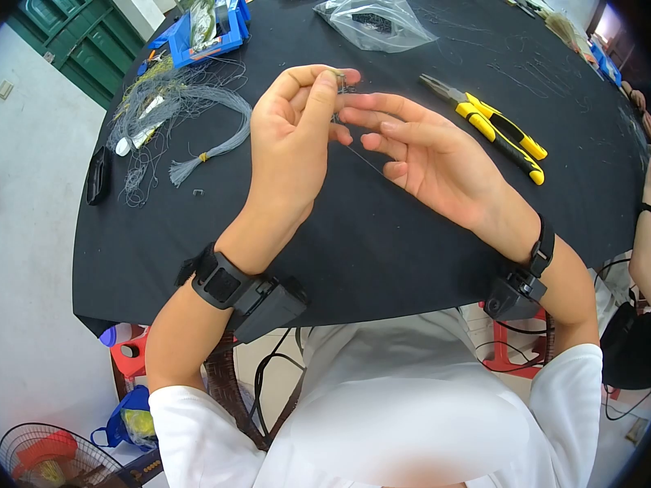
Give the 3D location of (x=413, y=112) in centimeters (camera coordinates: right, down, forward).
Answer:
(7.2, -10.5, 17.0)

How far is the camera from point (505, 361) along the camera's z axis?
681 millimetres

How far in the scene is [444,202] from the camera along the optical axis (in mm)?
173

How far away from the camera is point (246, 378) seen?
3.009 feet

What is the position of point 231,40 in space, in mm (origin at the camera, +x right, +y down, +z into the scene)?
(-143, -322, 272)

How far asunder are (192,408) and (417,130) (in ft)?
0.956

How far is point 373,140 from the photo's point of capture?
0.507 feet

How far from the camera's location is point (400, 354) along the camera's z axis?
287mm

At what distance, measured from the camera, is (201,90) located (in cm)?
29.1

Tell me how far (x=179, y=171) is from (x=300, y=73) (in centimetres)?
21.0

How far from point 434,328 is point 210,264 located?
33.5cm

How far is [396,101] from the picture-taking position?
170 mm

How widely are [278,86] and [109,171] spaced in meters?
0.360

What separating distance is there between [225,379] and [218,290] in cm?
19.3

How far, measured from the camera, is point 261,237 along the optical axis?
156 millimetres

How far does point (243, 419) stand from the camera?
0.247m

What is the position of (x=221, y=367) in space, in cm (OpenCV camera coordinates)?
(-13.6, 16.3, 27.9)

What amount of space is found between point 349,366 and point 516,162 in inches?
12.56
